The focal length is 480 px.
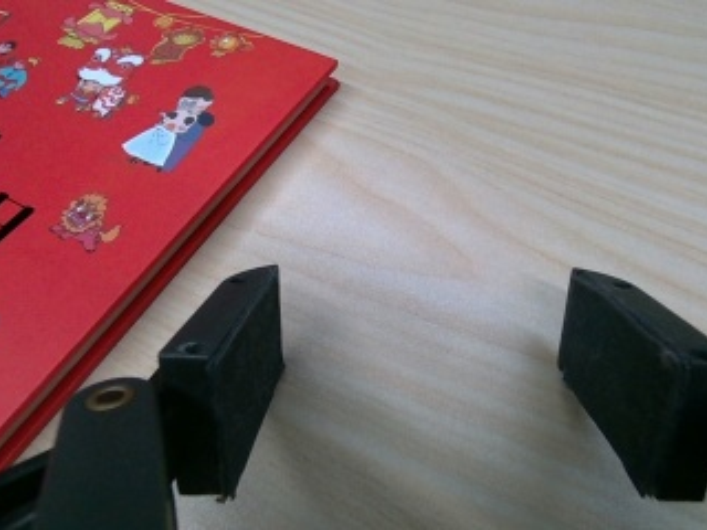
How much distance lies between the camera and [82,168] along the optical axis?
12.4cm

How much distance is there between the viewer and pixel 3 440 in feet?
0.305

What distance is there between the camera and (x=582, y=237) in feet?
0.399

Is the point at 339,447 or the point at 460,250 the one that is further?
the point at 460,250

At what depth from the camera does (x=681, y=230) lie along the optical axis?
121 millimetres

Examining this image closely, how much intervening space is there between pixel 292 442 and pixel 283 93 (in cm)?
9.3

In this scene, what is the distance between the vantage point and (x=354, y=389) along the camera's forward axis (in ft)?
0.341

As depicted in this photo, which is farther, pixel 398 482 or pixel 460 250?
pixel 460 250

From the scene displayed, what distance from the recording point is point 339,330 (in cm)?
11.1

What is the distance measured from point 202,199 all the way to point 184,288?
22 mm

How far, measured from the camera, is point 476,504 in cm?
9.1

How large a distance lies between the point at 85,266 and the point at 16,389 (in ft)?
0.093

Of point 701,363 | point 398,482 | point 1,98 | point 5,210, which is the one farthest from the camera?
point 1,98

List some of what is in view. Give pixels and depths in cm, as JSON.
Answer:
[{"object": "red book", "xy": [43, 166], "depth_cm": 12.5}]

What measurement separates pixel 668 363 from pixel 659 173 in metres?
0.092

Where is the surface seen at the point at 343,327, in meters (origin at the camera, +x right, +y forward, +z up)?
(-0.002, 0.111, -0.015)

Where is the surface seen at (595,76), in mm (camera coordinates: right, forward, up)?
(79, 153, 62)

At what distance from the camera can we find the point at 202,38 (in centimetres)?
15.0
